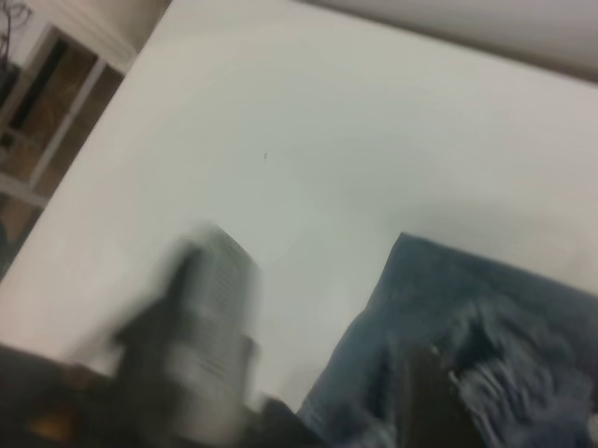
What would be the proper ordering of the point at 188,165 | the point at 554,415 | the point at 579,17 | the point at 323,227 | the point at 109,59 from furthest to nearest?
the point at 109,59, the point at 188,165, the point at 323,227, the point at 579,17, the point at 554,415

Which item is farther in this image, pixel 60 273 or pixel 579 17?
pixel 60 273

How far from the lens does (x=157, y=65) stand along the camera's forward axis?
824 mm

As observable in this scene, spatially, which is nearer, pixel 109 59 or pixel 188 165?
pixel 188 165

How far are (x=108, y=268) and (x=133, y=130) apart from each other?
0.20 m

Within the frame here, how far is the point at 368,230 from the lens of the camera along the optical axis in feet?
1.65

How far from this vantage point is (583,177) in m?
0.41

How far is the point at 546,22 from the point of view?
45.7 cm

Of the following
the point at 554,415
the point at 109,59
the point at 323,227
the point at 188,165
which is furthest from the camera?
the point at 109,59

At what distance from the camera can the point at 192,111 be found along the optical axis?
73.2 cm

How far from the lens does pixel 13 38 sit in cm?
158.7

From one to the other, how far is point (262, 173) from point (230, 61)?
189 mm

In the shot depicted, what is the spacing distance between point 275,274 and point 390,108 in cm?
19.3

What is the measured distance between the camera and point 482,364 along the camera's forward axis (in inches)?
14.68

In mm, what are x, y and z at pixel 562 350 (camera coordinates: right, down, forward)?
(169, 77, 362)

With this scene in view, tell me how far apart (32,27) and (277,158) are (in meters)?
1.27

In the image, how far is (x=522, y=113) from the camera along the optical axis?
45.1 centimetres

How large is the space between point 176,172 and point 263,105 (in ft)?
0.48

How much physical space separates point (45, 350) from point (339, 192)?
474 mm

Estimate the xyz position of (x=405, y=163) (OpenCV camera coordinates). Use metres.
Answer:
(0.099, -0.057, 0.502)

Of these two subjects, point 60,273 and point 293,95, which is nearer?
point 293,95

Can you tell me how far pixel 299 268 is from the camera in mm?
537

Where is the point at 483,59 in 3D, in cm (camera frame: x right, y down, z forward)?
(16.2, -14.6, 49.1)
